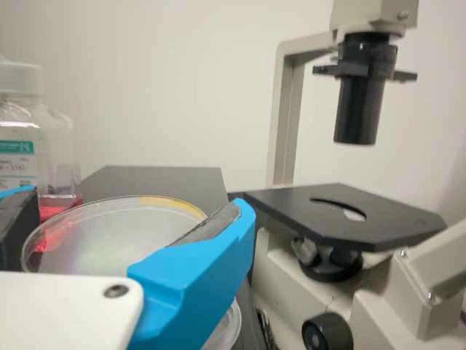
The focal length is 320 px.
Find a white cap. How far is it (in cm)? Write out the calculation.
Pixel: (20, 78)
Opposite edges: (20, 93), (23, 64)
Apparent span = √((23 - 20)² + (93 - 64)²) = 29 px
Real span ≈ 2.5 cm
Depth = focal length · real span / apparent span = 320 · 2.5 / 29 = 27.6 cm
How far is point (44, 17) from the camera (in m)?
0.963
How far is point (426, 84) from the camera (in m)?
1.073
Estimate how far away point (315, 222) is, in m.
0.330
